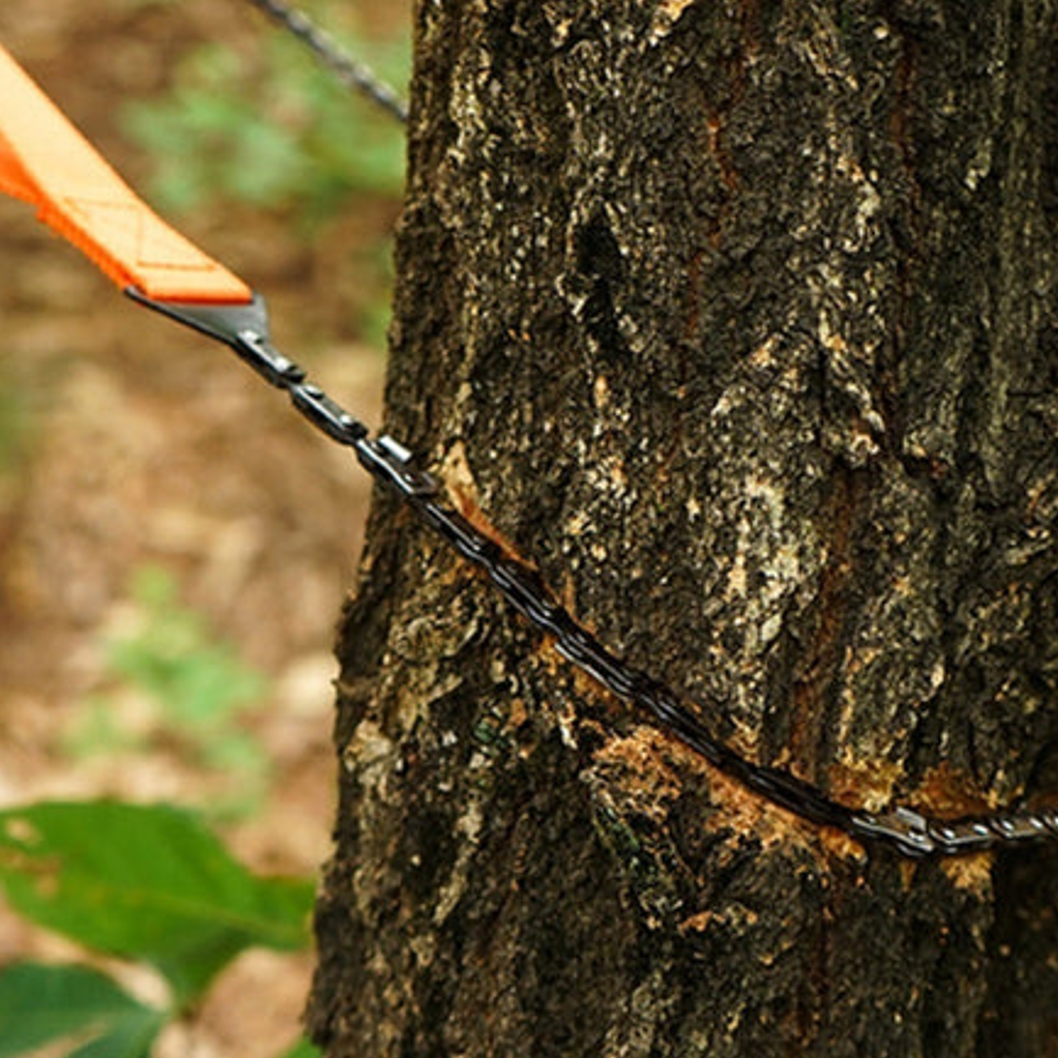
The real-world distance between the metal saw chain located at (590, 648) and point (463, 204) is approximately 4.2 inches.
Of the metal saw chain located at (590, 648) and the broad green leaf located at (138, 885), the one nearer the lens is the metal saw chain.
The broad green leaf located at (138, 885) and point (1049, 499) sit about 12.6 inches from each other.
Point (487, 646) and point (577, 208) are 4.1 inches apart.
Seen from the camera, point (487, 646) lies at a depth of 25.1 inches.
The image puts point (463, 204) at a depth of 24.9 inches.
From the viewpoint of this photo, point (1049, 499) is 24.1 inches away.
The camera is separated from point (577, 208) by 24.1 inches.
